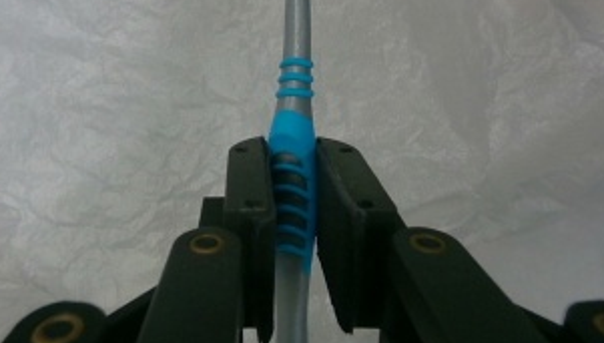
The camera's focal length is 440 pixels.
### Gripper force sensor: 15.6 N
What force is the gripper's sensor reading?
15.6 N

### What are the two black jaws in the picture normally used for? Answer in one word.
Gripping

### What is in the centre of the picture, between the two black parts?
A blue and grey handle-like object

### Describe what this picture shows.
A black two-fingered gripper holds a slender grey object with blue ridged sections in front of a crinkled, greyish-white surface.

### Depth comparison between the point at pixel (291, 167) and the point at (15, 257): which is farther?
point at (15, 257)

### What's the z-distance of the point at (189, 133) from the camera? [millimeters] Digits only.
162

